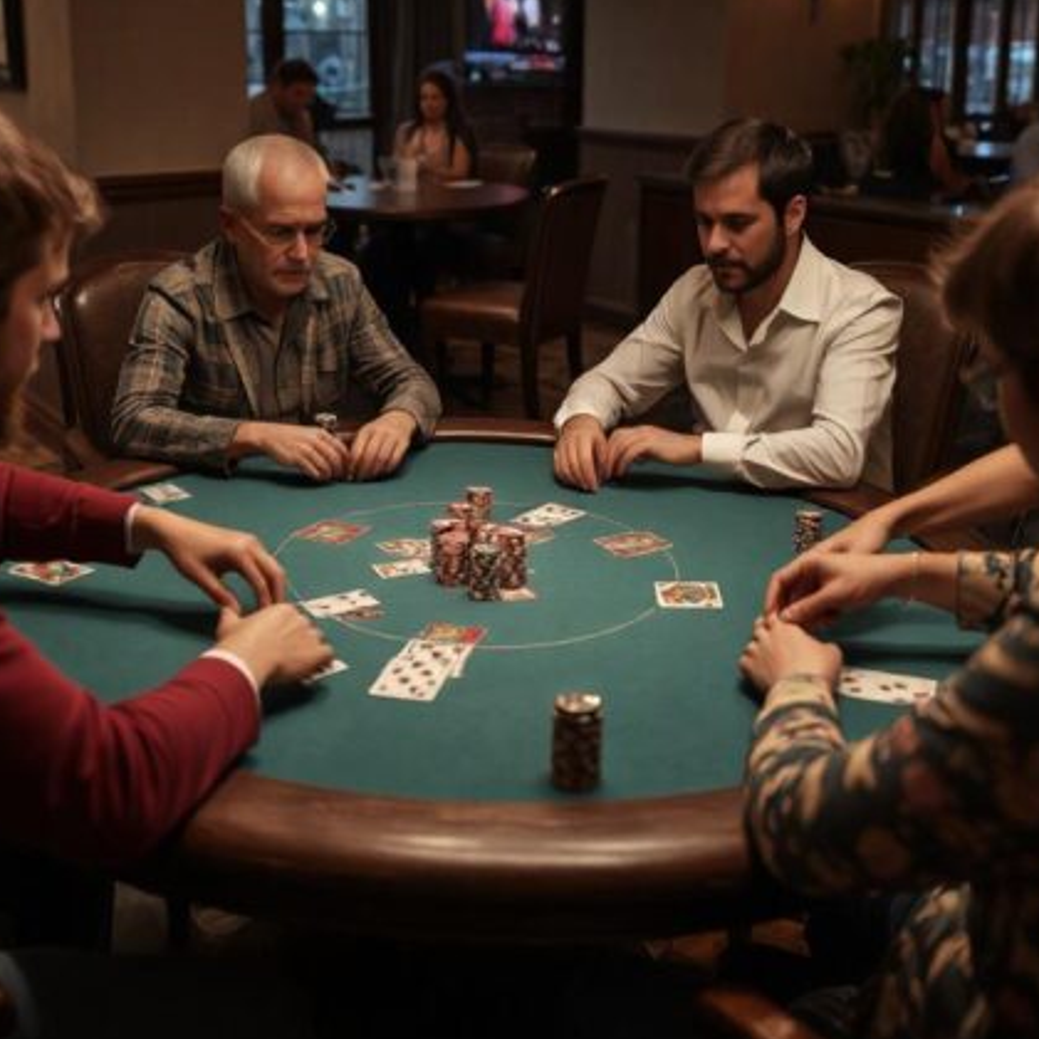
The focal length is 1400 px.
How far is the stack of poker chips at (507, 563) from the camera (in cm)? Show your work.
Edges: (508, 526), (512, 590)
Physical span ≈ 7.9 cm
Span in the image = √((512 − 508)² + (590 − 526)²) = 64 px
Depth = focal length × physical span / span in the image = 1400 × 7.9 / 64 = 172.8 cm
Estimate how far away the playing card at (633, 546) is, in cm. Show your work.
Edges: (600, 548), (669, 542)
Physical span ≈ 9.4 cm
Span in the image = √((669 − 600)² + (548 − 542)²) = 69 px
Depth = focal length × physical span / span in the image = 1400 × 9.4 / 69 = 190.7 cm
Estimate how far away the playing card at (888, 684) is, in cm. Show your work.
Edges: (841, 678), (934, 692)
Physical span ≈ 9.7 cm
Span in the image = √((934 − 841)² + (692 − 678)²) = 94 px
Depth = focal length × physical span / span in the image = 1400 × 9.7 / 94 = 144.5 cm
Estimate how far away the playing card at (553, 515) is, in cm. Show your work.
Edges: (515, 517), (585, 514)
Physical span ≈ 10.1 cm
Span in the image = √((585 − 515)² + (517 − 514)²) = 70 px
Depth = focal length × physical span / span in the image = 1400 × 10.1 / 70 = 202.0 cm
